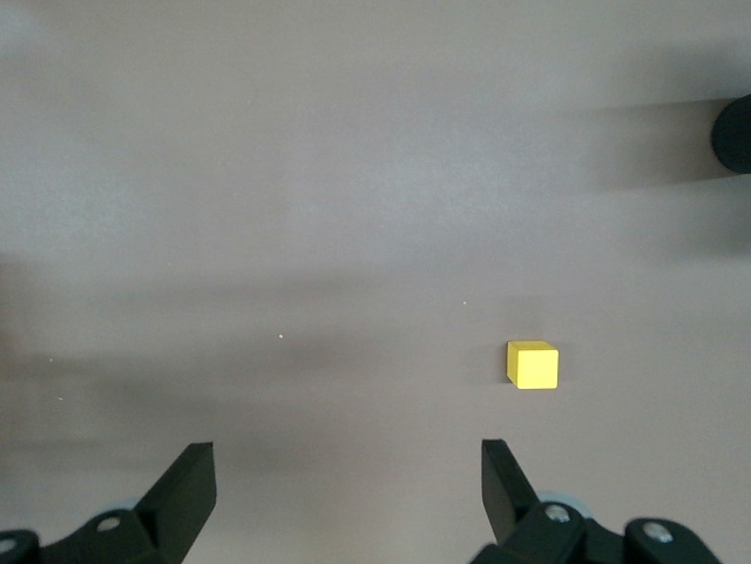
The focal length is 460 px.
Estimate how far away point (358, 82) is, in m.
0.561
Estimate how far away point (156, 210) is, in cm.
58.3
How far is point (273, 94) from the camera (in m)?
0.562
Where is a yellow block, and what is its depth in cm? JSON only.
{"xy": [533, 358], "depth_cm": 55.9}
